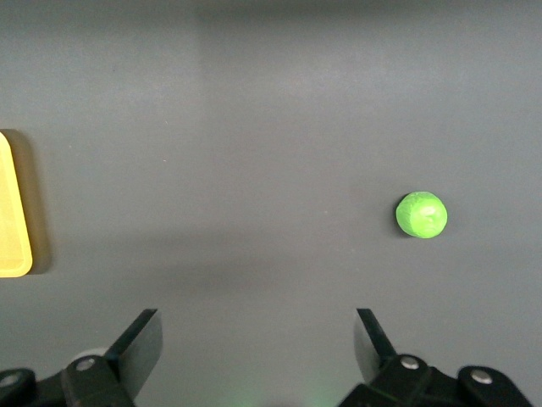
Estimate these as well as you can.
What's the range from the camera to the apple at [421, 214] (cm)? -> Around 50.4 cm.
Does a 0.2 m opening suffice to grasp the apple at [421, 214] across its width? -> Yes.
